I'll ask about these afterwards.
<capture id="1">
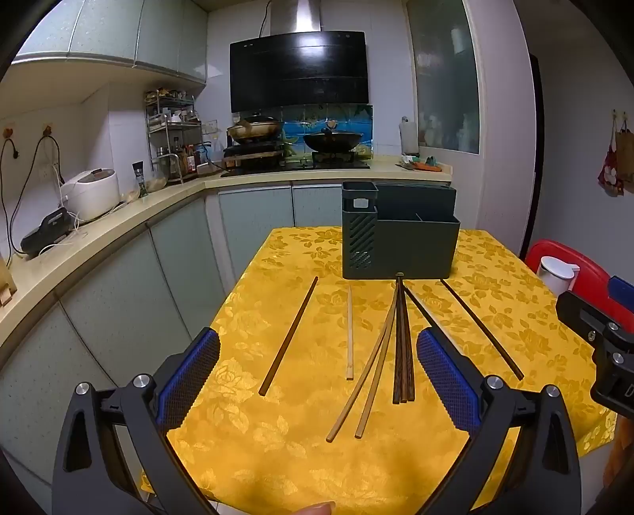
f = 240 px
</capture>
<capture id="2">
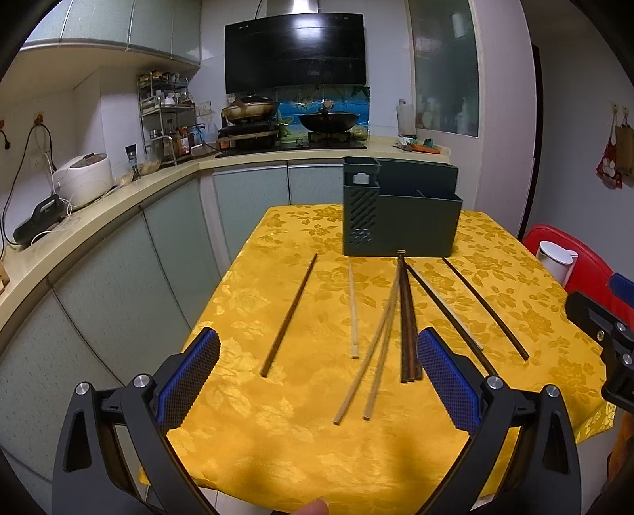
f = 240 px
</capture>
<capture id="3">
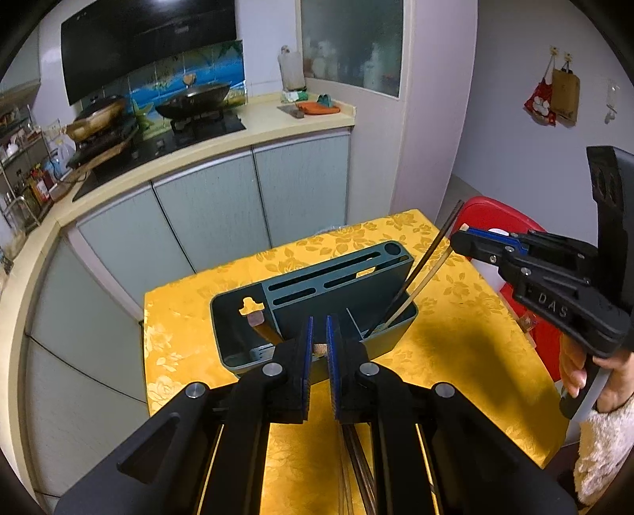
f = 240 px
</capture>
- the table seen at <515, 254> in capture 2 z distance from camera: 41.7cm
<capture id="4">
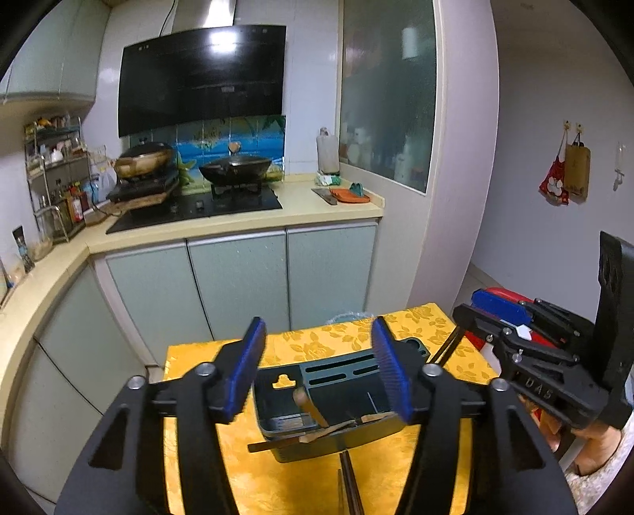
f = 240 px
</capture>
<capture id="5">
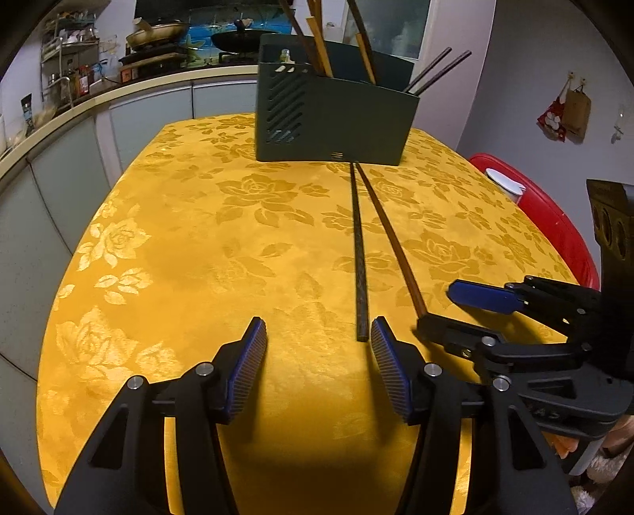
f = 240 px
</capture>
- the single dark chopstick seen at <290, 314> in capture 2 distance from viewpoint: 31.3cm
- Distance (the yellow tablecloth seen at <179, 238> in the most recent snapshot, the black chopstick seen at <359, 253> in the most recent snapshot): 14.6cm
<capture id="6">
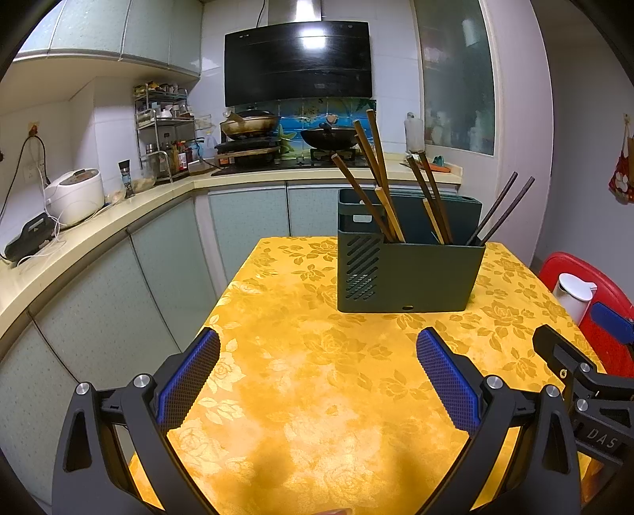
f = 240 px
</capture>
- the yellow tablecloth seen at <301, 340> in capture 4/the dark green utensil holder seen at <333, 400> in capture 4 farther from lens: The yellow tablecloth
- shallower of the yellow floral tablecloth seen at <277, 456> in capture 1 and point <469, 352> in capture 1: The yellow floral tablecloth seen at <277, 456> in capture 1
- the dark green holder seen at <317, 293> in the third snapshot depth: 22.5cm
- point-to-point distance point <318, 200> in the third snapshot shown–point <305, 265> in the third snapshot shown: 62.9cm
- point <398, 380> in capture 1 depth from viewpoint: 24.1cm
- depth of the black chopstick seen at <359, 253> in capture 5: 18.9cm
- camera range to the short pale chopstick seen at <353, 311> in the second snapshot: 31.1cm
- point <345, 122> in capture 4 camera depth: 115.8cm
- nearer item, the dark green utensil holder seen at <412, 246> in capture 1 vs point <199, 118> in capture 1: The dark green utensil holder seen at <412, 246> in capture 1
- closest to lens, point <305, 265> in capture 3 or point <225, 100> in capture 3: Point <305, 265> in capture 3
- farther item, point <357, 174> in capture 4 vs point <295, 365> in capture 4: Point <357, 174> in capture 4
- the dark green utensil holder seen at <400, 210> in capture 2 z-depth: 37.8cm
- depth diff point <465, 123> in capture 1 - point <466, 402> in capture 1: 71.8cm
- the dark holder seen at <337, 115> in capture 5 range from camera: 25.6cm
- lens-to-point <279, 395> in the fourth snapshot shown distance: 27.5cm
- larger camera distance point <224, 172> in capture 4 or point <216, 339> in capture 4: Point <216, 339> in capture 4
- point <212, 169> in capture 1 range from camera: 128.0cm
